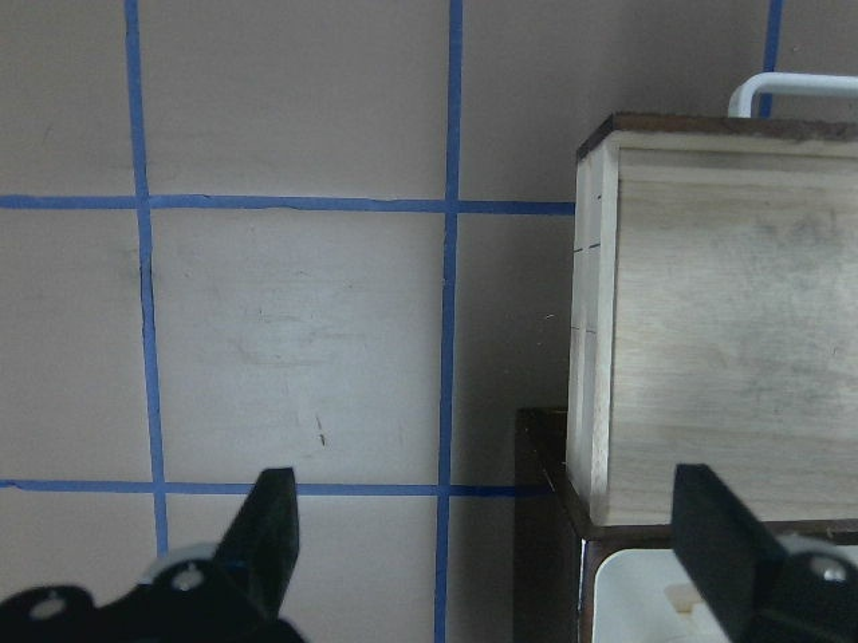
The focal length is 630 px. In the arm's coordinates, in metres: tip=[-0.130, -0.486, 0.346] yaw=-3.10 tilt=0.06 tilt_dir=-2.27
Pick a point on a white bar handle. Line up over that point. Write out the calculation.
White bar handle: pixel (772, 81)
Going straight down, the gripper lands at: (447, 297)
Gap right in the image ~ 0.180 m
Gap up in the image ~ 0.136 m
Image right, in the arm's axes = (cos(yaw), sin(yaw)) = (cos(-3.10), sin(-3.10)) = (-0.999, -0.042)
Image up, in the arm's axes = (-sin(yaw), cos(yaw)) = (0.042, -0.999)
Move = gap right * image right + gap up * image up = 0.180 * (-0.999, -0.042) + 0.136 * (0.042, -0.999) = (-0.174, -0.143) m
Goal = tip + move = (-0.130, -0.486) + (-0.174, -0.143) = (-0.304, -0.629) m
Length of the move = sqrt((-0.174)**2 + (-0.143)**2) = 0.225 m
Lined up before the move (within 0.02 m)? 0.225 >= 0.02, so no
